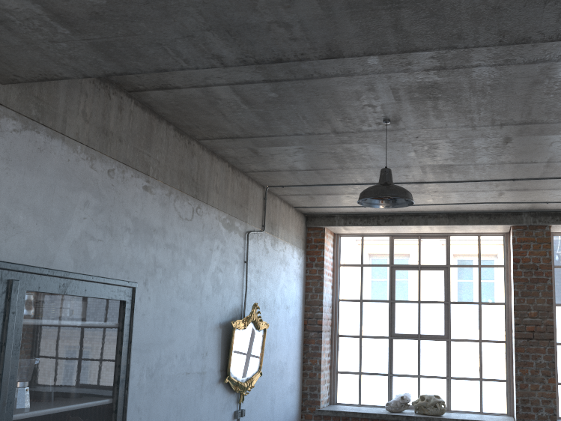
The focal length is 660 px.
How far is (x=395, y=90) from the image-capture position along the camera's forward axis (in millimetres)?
5175

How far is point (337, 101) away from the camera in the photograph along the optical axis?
5.48 m

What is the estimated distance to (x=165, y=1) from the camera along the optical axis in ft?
9.66

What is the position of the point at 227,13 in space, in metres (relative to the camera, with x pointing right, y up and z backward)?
(-0.24, 0.89, -3.02)

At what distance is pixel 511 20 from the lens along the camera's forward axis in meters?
2.96

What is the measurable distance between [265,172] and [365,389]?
4.75 meters

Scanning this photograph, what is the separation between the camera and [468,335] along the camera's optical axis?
10.6m

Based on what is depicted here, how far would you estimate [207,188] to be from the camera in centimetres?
702

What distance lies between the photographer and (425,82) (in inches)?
196

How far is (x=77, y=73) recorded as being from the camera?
3839mm

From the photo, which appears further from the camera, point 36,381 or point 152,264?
point 152,264

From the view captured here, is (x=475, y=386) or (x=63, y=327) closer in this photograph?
(x=63, y=327)

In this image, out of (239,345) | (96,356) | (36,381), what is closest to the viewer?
(36,381)

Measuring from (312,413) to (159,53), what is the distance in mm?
8023

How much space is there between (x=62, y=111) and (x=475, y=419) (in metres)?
7.58

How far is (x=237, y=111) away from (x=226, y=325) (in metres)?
2.72

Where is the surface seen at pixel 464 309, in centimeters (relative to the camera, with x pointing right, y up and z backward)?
(299, -160, -1073)

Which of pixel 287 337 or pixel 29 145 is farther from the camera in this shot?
pixel 287 337

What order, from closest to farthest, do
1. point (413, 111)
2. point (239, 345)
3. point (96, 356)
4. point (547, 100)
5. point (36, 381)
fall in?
point (36, 381) < point (96, 356) < point (547, 100) < point (413, 111) < point (239, 345)

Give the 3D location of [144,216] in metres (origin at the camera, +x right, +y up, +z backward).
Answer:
(-1.16, -0.05, -5.73)

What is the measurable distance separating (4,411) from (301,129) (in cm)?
388

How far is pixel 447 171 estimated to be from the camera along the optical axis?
25.2 ft

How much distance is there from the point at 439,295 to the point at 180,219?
589cm
